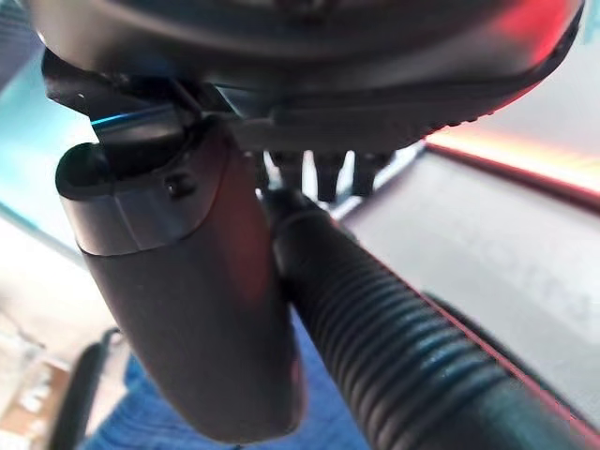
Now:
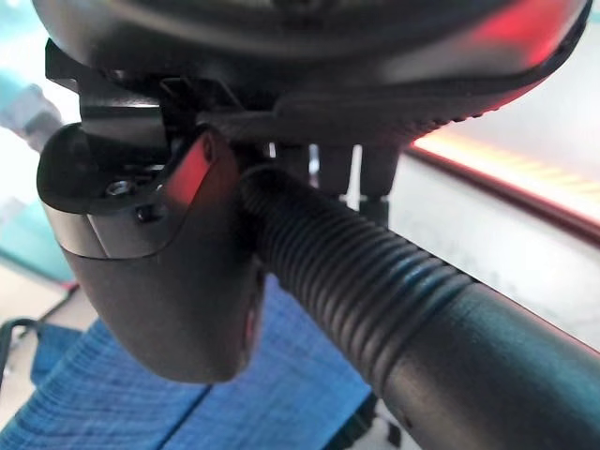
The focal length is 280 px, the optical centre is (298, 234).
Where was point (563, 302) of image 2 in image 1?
out of view
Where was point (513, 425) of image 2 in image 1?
on the gripper
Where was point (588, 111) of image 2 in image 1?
out of view
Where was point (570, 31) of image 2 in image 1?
on the gripper
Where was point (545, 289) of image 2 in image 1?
out of view
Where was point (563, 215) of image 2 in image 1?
out of view
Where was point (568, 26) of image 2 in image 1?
on the gripper
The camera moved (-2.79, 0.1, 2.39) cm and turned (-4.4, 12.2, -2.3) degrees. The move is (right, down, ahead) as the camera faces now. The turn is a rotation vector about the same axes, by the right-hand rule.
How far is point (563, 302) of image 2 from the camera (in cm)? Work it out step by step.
Match in image 1: out of view, so can't triangulate
Depth ≈ 52.0 cm
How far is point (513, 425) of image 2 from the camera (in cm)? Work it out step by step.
Match in image 1: it moves with the camera, so can't triangulate
Depth ≈ 4.3 cm
